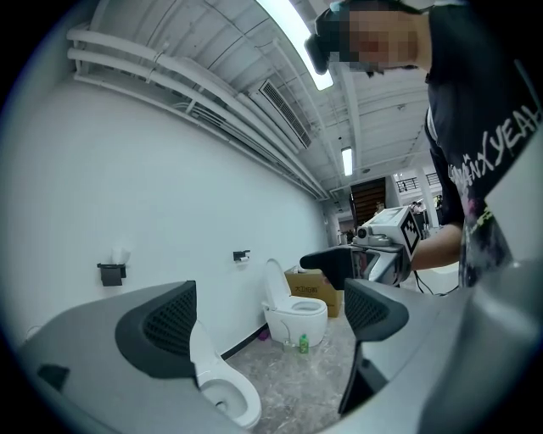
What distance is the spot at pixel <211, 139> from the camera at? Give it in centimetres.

about 138.4 centimetres

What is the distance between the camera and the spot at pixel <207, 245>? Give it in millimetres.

about 1099 millimetres

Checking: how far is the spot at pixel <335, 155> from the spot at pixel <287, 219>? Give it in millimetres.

about 1833 millimetres

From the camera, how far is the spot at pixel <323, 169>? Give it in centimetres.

about 323.4 centimetres

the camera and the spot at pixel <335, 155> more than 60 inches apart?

yes

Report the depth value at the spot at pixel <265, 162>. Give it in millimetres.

about 2103 millimetres

